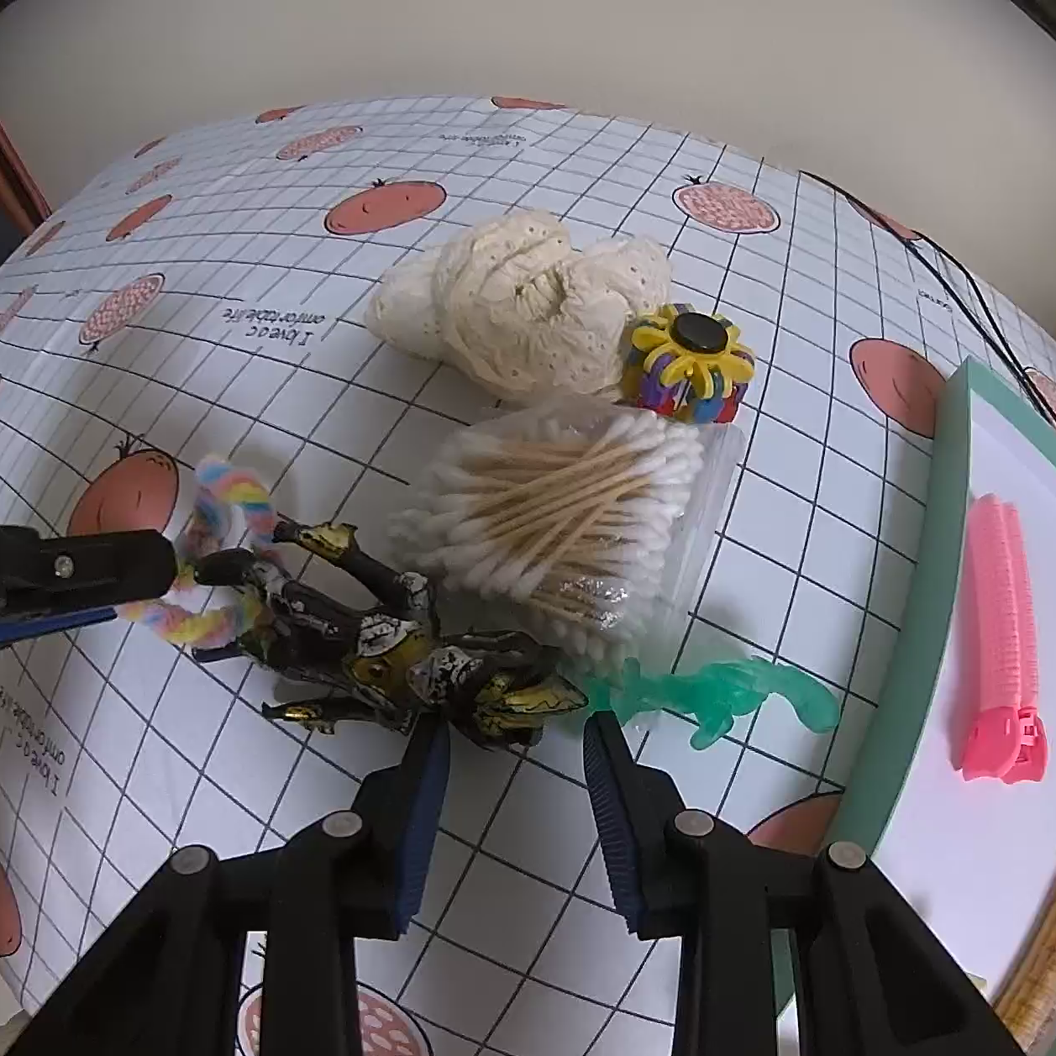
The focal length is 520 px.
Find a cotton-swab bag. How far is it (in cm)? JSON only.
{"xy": [554, 522], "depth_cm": 13.6}
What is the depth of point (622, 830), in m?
0.083
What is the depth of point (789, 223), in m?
0.219
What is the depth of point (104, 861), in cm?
13.0
